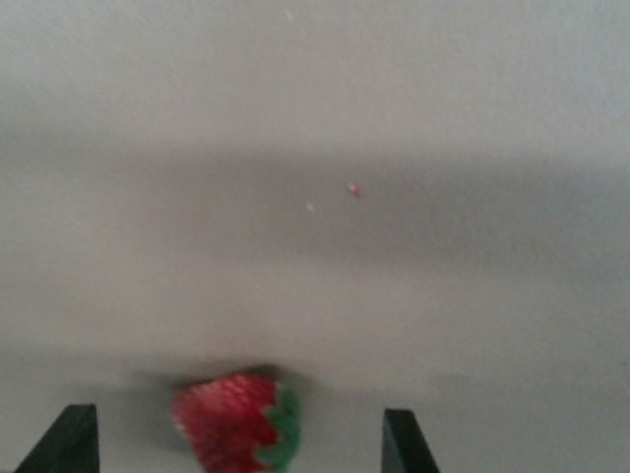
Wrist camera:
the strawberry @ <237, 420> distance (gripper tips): 5mm
